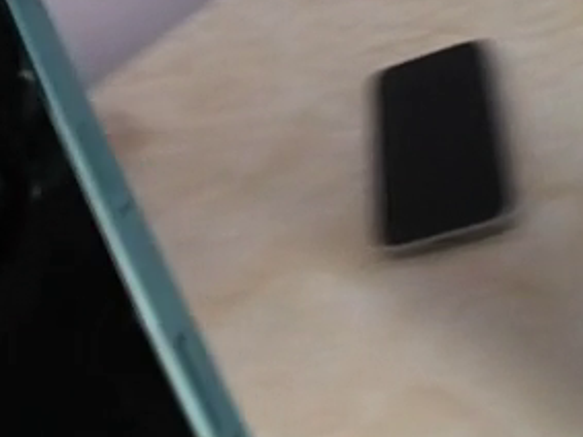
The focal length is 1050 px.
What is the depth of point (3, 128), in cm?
18.2
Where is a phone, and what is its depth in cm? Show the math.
Location: (441, 149)
Opposite edges: (375, 154), (506, 137)
Apparent size = sqrt((506 - 375)^2 + (154 - 137)^2) = 132 px
Real size ≈ 7.1 cm
Distance = focal length * real size / apparent size = 1050 * 7.1 / 132 = 56.5 cm
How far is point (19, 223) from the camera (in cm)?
17.3
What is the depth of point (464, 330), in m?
0.438
